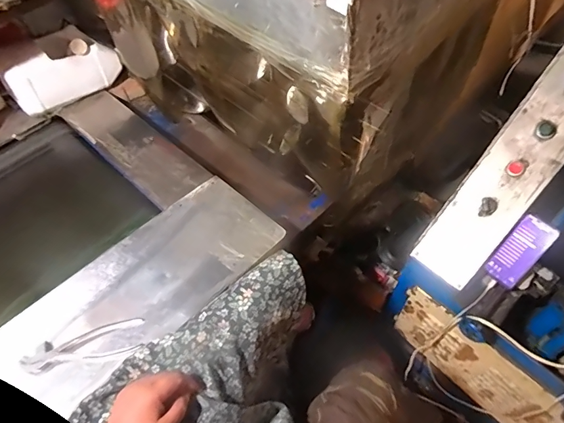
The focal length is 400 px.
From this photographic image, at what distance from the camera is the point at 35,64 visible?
95.8cm

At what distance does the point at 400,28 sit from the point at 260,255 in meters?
0.451

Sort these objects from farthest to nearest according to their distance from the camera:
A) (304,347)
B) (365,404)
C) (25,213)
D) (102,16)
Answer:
(304,347) → (102,16) → (25,213) → (365,404)

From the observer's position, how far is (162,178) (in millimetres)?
900

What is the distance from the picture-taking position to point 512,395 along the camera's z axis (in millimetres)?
893

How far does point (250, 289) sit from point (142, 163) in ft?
1.455

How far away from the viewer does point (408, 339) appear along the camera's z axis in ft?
3.683

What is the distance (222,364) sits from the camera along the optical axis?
618 mm

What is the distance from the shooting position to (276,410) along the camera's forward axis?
0.686 metres

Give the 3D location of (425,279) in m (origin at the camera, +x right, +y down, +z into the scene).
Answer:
(0.333, 0.158, 0.915)

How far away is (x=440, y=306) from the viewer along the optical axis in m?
0.907

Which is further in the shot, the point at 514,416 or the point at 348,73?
the point at 514,416

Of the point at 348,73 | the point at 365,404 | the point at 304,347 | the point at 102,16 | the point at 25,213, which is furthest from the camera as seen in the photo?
the point at 304,347

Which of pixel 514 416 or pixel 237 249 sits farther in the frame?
pixel 514 416

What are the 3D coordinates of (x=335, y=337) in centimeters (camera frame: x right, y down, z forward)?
(16.9, 39.6, 125.5)

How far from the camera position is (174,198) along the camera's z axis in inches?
33.67

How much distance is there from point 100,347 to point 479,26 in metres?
0.953

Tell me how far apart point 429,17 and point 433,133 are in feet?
1.828

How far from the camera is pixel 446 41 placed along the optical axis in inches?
29.00

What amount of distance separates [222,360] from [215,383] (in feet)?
0.111

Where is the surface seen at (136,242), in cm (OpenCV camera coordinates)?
(-27.7, 5.8, 77.7)

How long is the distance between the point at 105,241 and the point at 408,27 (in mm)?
678

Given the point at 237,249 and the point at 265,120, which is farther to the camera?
the point at 265,120
